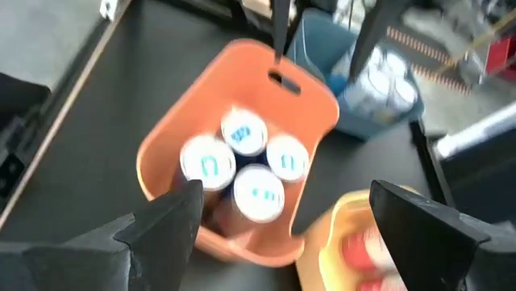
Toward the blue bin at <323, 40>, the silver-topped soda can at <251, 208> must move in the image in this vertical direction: up.
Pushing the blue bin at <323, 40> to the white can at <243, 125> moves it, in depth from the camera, closer
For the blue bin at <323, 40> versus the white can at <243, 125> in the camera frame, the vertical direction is up.
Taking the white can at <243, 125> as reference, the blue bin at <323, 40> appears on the right side in the photo.
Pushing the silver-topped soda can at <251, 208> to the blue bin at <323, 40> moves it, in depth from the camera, farther
